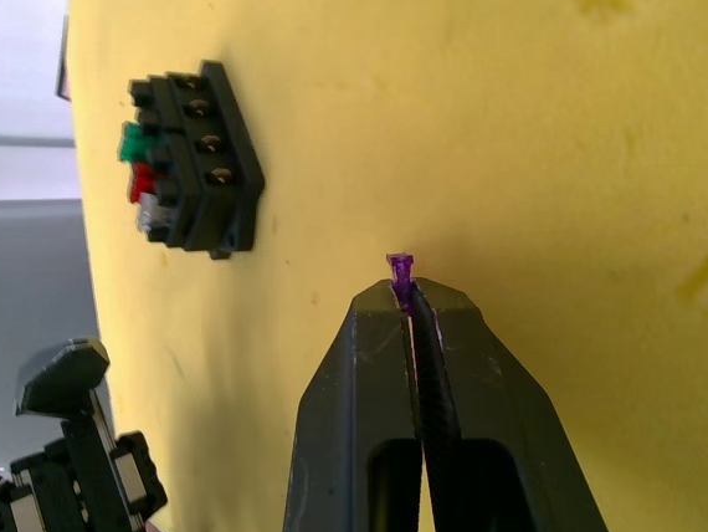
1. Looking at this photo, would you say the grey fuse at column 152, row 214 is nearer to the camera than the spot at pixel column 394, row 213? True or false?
false
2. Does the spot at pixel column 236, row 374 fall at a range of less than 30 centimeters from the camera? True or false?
true
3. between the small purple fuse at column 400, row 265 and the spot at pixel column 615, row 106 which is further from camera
small purple fuse at column 400, row 265
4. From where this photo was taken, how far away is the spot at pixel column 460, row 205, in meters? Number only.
0.093
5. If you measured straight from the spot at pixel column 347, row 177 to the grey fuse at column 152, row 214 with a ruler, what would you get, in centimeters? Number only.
8.4
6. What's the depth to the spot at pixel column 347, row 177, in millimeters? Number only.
123
